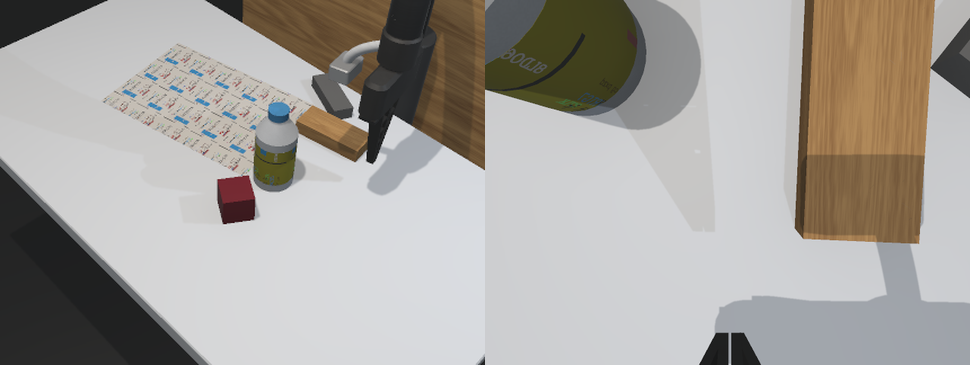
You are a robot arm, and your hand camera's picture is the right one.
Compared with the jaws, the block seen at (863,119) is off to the right.
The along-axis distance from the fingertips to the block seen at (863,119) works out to 2.2 centimetres.
